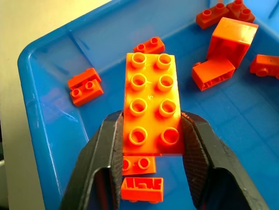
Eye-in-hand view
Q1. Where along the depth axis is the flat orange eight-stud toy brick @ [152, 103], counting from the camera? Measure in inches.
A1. 3.7 in

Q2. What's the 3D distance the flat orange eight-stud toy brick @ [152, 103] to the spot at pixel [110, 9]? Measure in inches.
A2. 4.0 in

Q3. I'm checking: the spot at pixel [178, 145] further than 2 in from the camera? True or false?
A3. True

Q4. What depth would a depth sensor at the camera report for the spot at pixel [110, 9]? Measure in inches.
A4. 5.7 in

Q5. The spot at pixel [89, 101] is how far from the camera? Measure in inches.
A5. 7.3 in

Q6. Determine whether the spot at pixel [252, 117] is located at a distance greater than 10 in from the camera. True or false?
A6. False

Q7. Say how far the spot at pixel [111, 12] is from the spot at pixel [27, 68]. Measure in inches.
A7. 3.3 in

